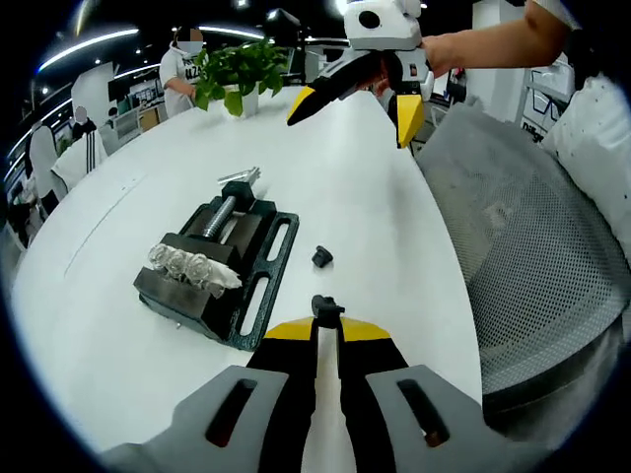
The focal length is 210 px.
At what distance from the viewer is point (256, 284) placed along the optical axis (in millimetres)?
173

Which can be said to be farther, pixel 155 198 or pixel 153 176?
pixel 153 176

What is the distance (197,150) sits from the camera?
409mm

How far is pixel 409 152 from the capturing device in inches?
16.69

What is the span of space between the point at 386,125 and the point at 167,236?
0.648 m

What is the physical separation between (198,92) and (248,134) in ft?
0.949

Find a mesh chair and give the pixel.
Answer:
(523, 246)

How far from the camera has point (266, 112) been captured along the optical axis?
66.4 cm

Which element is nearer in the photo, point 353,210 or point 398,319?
point 398,319

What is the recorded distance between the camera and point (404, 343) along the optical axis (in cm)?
13.9

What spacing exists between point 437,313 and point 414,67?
23.3 cm

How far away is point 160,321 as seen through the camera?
0.131m

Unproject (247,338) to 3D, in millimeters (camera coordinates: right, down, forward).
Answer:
(-56, 82, 132)

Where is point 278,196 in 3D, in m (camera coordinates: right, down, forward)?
(-0.060, -0.042, 0.272)

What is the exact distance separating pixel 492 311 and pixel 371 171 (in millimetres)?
275

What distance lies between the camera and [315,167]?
337mm

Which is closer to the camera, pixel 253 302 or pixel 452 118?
pixel 253 302

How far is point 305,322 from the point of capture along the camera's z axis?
99mm
